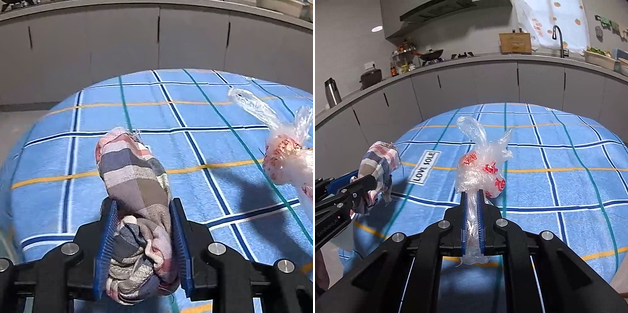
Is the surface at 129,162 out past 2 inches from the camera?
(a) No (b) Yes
b

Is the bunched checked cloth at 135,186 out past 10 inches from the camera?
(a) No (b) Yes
a

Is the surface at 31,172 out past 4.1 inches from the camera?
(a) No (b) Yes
b

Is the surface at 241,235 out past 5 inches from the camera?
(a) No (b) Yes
b

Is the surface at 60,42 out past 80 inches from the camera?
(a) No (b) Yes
a

